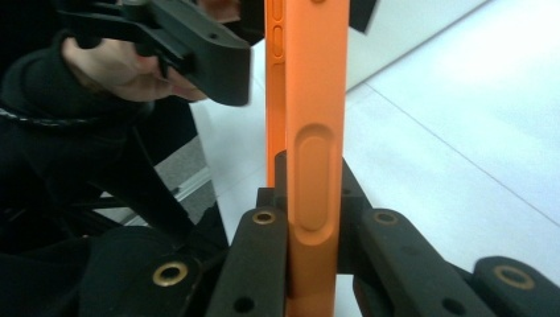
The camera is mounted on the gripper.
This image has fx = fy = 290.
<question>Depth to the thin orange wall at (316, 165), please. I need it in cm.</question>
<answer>6.8 centimetres</answer>
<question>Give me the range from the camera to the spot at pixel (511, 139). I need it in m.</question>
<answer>0.205 metres</answer>
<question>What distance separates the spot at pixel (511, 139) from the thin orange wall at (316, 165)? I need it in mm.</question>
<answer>210 millimetres</answer>
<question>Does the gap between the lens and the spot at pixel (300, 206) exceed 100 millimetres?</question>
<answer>No</answer>
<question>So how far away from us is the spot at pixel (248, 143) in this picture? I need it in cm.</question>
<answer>33.6 centimetres</answer>
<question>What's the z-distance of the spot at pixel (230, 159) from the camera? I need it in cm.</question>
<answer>33.3 centimetres</answer>
